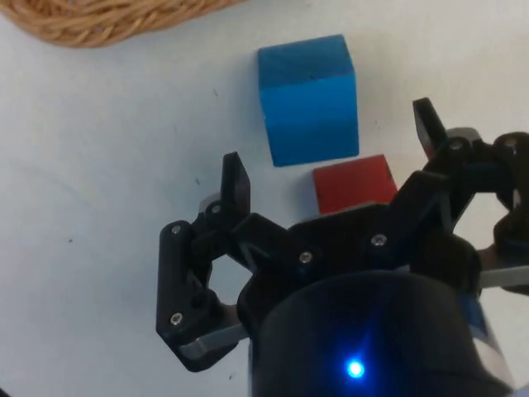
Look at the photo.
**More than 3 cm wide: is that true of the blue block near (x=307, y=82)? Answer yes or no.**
yes

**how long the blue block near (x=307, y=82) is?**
6.7 cm

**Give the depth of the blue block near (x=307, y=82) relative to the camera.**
24.7 cm

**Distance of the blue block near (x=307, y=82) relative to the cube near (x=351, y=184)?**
9.6 cm

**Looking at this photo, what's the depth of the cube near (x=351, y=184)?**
32.4 cm

